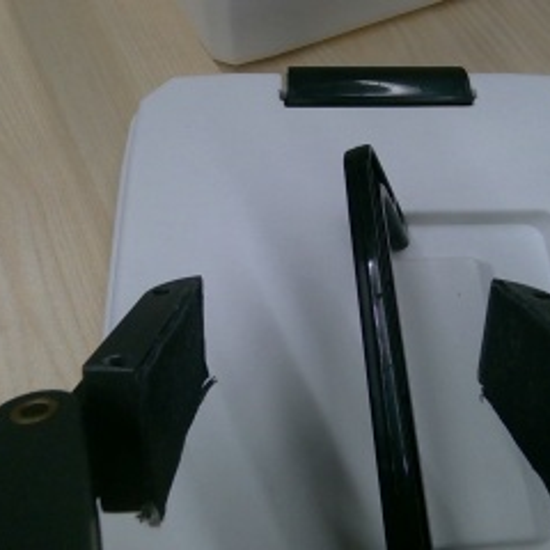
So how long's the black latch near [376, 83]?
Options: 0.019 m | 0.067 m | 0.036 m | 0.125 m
0.067 m
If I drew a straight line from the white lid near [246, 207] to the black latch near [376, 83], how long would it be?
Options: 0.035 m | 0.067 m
0.067 m
